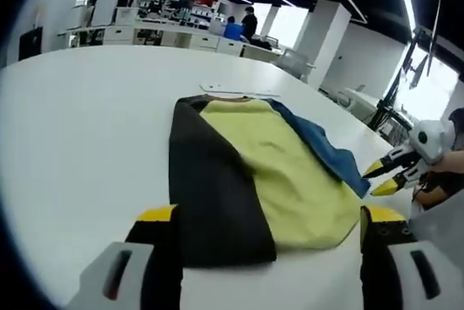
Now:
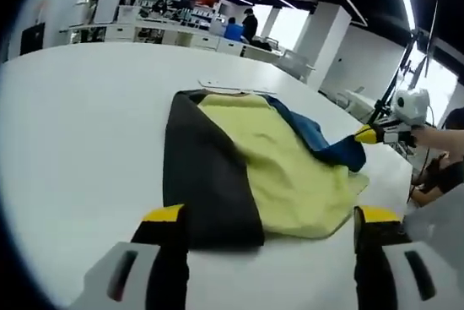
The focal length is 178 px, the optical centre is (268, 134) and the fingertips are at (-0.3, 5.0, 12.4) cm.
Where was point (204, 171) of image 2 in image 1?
[211, 185]
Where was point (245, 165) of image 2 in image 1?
[251, 176]
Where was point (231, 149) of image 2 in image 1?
[237, 160]
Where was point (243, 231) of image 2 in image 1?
[256, 249]
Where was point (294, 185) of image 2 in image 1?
[302, 196]
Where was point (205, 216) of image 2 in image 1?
[216, 233]
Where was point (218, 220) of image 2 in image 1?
[230, 238]
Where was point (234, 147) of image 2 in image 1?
[239, 158]
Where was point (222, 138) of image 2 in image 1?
[227, 148]
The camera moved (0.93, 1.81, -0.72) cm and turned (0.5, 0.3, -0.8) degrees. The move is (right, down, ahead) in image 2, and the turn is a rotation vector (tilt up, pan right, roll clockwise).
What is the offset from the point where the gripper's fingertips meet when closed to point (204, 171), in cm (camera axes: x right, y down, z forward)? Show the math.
In image 1: (211, 185)
Lens distortion: too large to triangulate
Estimated depth ≈ 20.5 cm
Right of the camera ≈ -7.9 cm
Down from the camera ≈ 4.5 cm
Offset = (right, down, depth) - fingertips = (-7.9, 4.5, 20.5) - (-0.3, 5.0, 12.4) = (-7.6, -0.5, 8.1) cm
If I closed now, would that point be between the fingertips? no
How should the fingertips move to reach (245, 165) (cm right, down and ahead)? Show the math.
In image 1: (251, 176)
Lens distortion: too large to triangulate
Estimated depth ≈ 25.0 cm
Right of the camera ≈ -3.4 cm
Down from the camera ≈ 4.4 cm
Offset = (right, down, depth) - fingertips = (-3.4, 4.4, 25.0) - (-0.3, 5.0, 12.4) = (-3.1, -0.6, 12.6) cm
If I closed now, would that point be between the fingertips? no
